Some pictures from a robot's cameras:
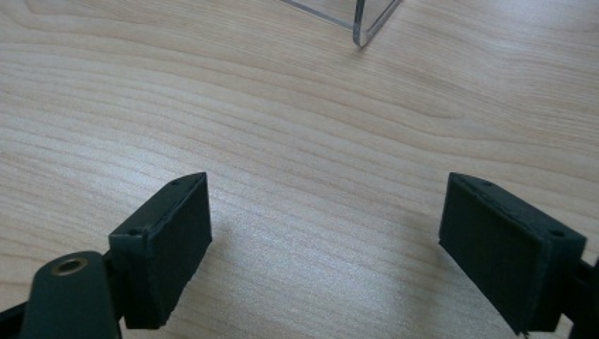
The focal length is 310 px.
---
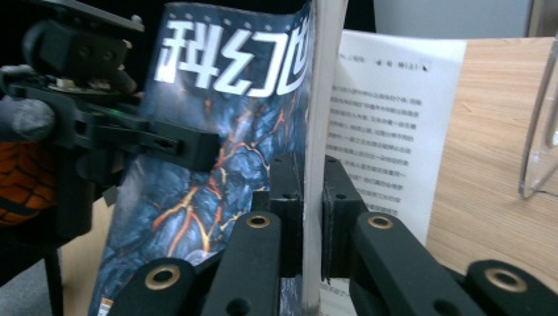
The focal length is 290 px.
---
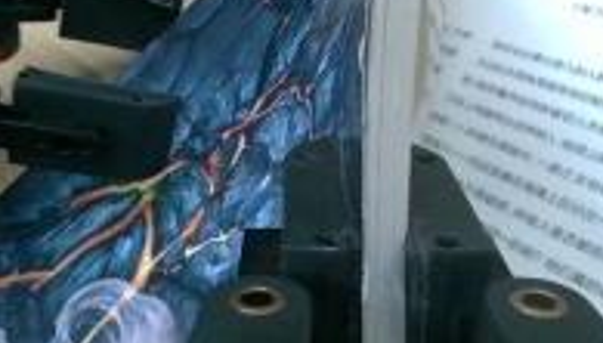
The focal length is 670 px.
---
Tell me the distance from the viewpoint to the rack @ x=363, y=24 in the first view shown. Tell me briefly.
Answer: Roughly 16.6 cm.
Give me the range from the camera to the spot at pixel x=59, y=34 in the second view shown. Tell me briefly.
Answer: Around 17.7 cm.
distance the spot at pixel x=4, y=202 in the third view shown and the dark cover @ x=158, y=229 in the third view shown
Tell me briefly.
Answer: Roughly 6.9 cm.
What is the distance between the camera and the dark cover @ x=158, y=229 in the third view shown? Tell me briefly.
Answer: It's roughly 17.7 cm from the lens.
